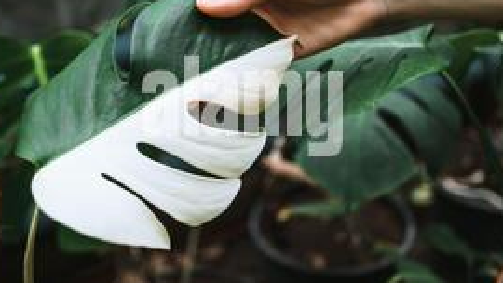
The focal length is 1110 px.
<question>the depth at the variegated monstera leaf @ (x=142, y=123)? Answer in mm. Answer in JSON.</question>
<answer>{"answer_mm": 896}</answer>
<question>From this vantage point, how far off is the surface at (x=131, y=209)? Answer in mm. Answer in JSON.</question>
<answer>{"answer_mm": 853}</answer>
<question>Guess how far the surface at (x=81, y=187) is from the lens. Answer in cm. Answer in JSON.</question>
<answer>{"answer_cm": 86.3}</answer>
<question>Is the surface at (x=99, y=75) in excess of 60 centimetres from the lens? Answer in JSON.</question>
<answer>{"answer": true}</answer>
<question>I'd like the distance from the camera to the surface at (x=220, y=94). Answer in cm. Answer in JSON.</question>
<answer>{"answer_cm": 87.3}</answer>
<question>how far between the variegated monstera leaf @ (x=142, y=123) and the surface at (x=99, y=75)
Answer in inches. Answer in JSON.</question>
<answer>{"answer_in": 4.1}</answer>
